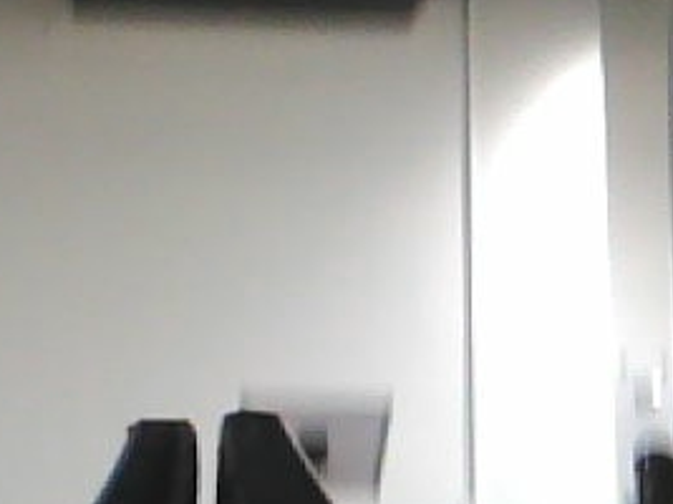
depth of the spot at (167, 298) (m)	3.604
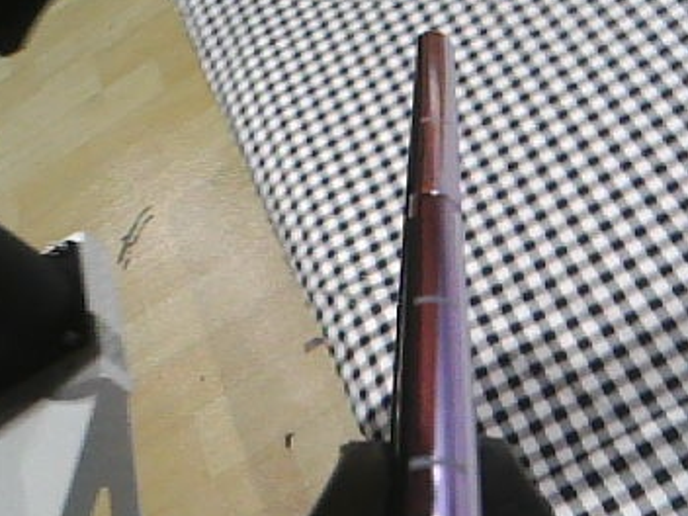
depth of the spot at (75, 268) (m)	0.568
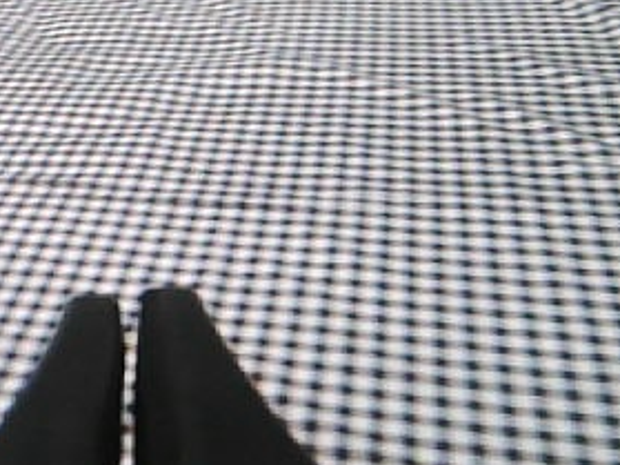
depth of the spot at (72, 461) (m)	0.084
